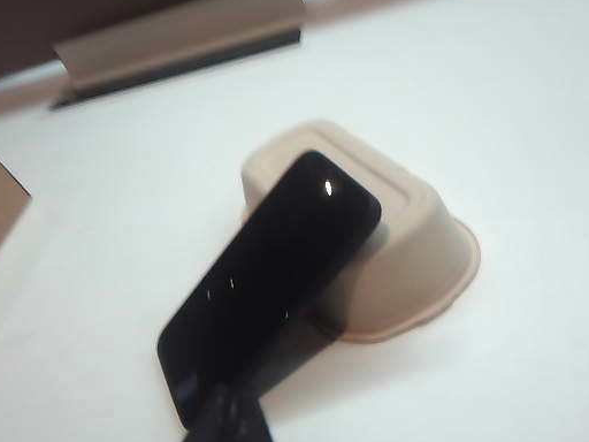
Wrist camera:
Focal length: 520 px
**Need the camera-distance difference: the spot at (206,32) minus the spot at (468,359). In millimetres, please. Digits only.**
431

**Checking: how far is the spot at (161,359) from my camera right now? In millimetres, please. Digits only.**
322

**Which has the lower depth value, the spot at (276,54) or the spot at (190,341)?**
spot at (190,341)

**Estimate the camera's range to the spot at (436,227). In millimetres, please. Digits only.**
288

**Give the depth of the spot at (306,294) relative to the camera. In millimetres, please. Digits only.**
275

